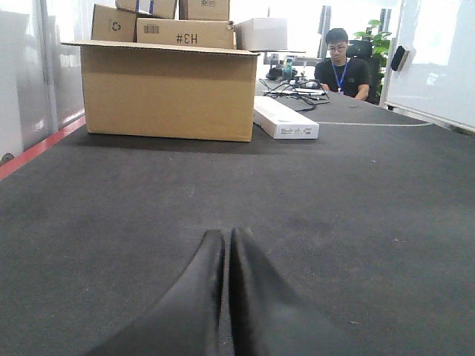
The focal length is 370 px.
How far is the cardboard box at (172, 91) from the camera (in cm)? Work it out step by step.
Real size ≈ 44.7 cm
Endpoints: (83, 86), (253, 96)
Apparent size = √((253 − 83)² + (96 − 86)²) = 170 px
Depth = focal length × real size / apparent size = 370 × 44.7 / 170 = 97.3 cm
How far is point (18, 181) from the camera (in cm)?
66.6
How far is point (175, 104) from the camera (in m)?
0.982
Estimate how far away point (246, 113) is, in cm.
99.7
